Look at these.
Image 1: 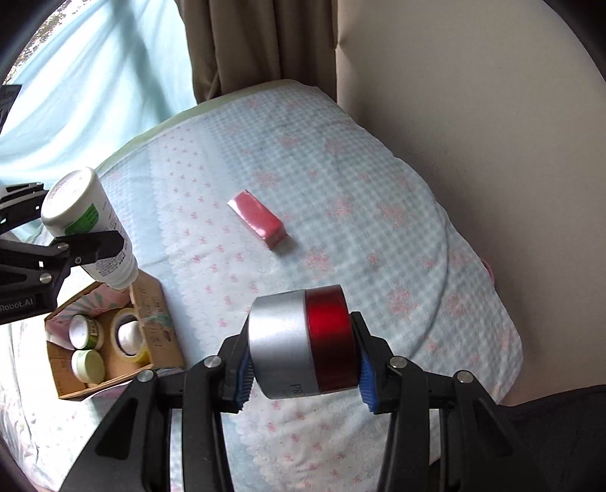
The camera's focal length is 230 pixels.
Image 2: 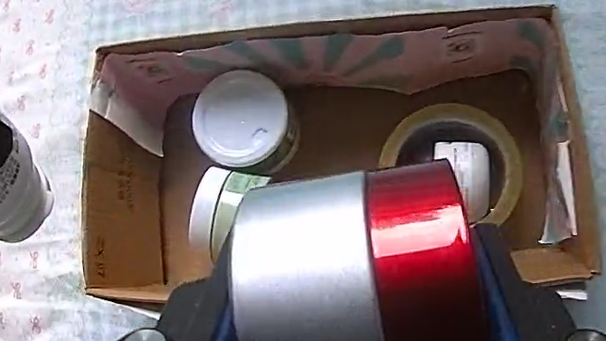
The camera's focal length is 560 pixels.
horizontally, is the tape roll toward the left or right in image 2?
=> right
